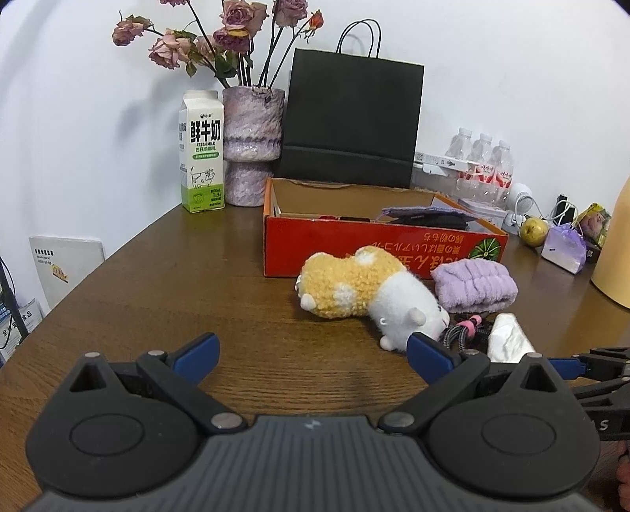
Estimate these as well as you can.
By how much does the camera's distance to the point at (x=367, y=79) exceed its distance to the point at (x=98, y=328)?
Looks like 25.5 cm.
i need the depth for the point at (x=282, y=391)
It's roughly 18.9 cm from the lens.
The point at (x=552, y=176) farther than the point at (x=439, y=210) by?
Looks like 27.8 cm.
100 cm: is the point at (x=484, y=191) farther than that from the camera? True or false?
false
